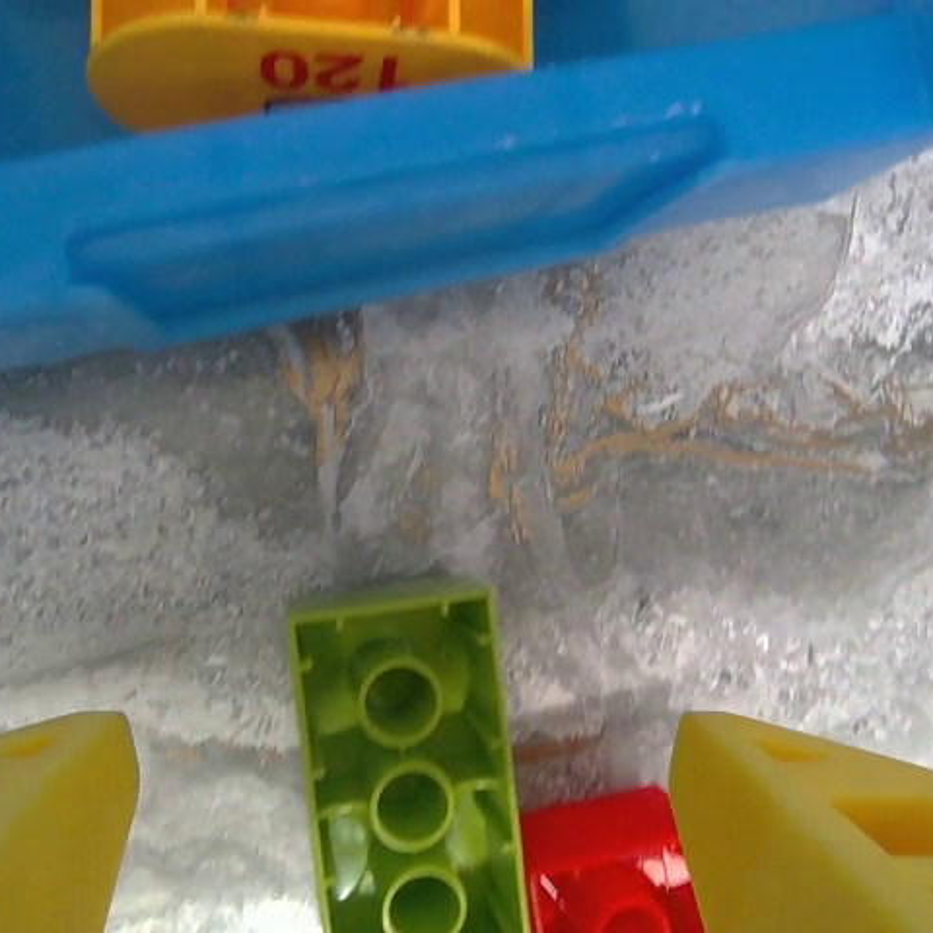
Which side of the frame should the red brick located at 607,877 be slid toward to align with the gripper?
Left
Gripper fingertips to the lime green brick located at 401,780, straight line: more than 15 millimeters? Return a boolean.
True
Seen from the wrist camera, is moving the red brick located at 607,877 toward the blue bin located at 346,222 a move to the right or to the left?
Left
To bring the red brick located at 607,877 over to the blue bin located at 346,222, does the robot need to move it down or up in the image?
Up
